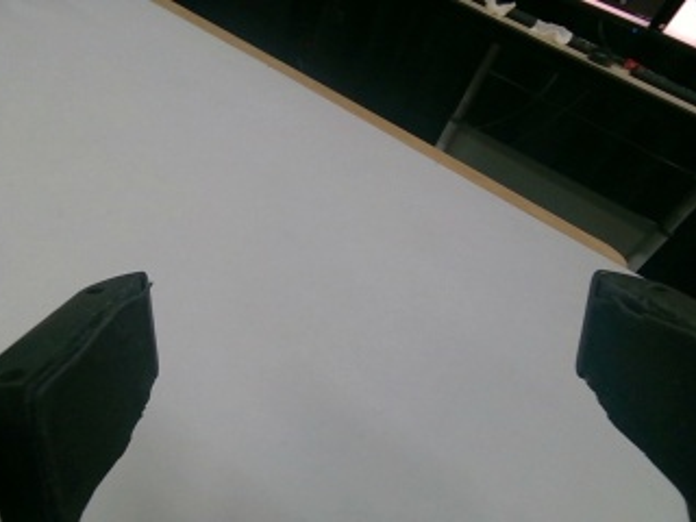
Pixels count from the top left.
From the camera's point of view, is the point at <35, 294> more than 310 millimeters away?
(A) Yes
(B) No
(B) No
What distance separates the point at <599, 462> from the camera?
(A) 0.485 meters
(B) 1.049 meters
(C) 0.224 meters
(C) 0.224 meters
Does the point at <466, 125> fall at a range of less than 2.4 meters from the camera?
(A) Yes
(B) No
(A) Yes
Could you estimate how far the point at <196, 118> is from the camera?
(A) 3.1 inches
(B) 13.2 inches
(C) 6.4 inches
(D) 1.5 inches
(B) 13.2 inches
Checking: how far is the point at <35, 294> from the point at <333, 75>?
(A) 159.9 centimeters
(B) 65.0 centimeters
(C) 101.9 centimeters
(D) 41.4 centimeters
(A) 159.9 centimeters
